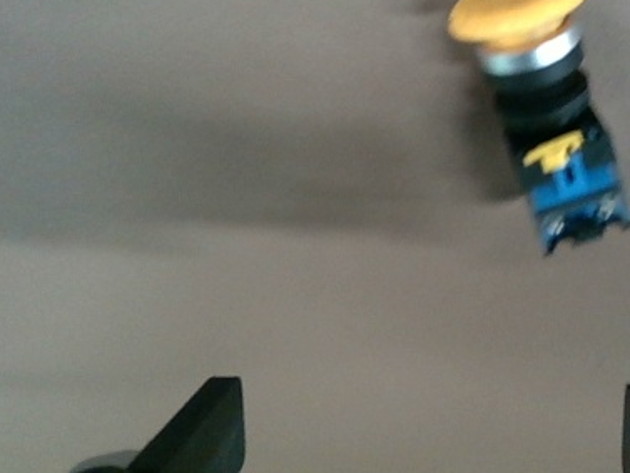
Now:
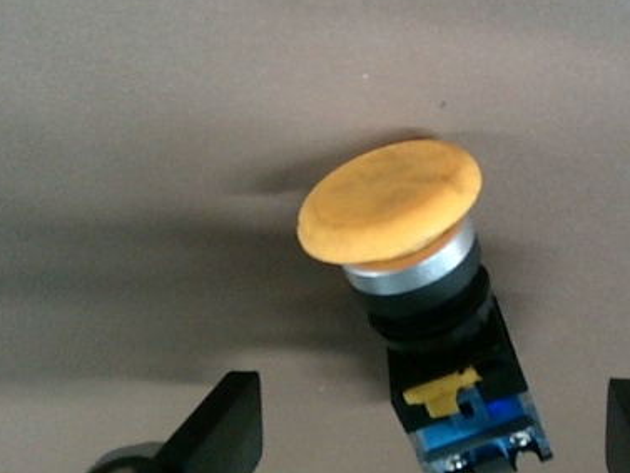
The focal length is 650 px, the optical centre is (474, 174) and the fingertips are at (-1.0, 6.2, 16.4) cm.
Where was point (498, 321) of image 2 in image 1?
[593, 110]
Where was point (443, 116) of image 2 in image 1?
out of view
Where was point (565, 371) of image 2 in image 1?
out of view
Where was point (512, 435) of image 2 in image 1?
[601, 205]
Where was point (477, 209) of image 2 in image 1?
[584, 12]
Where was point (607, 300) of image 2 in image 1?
out of view
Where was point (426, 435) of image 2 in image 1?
[538, 195]
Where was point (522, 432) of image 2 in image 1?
[609, 203]
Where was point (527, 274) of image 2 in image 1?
[612, 92]
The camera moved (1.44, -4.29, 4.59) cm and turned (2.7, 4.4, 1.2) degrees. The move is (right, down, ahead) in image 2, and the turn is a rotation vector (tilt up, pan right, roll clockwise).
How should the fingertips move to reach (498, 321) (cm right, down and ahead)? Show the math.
Same point in image 1: (593, 110)
Lens distortion: small
Corrected for the turn = (593, 110) rotated by (-2.7, -4.4, -1.2) degrees = (541, 139)
Parallax in y = 139 - 321 = -182 px
Pixels from centre = 139 - 174 = -35 px
Depth = (focal length * move down - pixels from centre * move ahead) / parallax = (650 * (-4.29) - (-35) * 4.59) / (-182) = (-2788.5 - (-160.65)) / (-182) = -2627.85 / (-182) = 14.4 cm
Right of the camera = (x - centre x) * depth / focal length = (498 - 474) * 14.4 / 650 = 0.5 cm
Down from the camera = (y - centre y) * depth / focal length = (321 - 174) * 14.4 / 650 = 3.3 cm
Offset = (right, down, depth) - fingertips = (0.5, 3.3, 14.4) - (-1.0, 6.2, 16.4) = (1.5, -2.9, -2.0) cm
If I closed now, would that point be between the fingertips? no
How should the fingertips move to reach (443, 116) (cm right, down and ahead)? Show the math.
Same point in image 1: out of view, so can't triangulate
Depth by eye ≈ 14.7 cm
Right of the camera = (x - centre x) * depth / focal length = (443 - 474) * 14.7 / 650 = -0.7 cm
Down from the camera = (y - centre y) * depth / focal length = (116 - 174) * 14.7 / 650 = -1.3 cm
Offset = (right, down, depth) - fingertips = (-0.7, -1.3, 14.7) - (-1.0, 6.2, 16.4) = (0.3, -7.5, -1.7) cm
If I closed now, would that point be between the fingertips? no
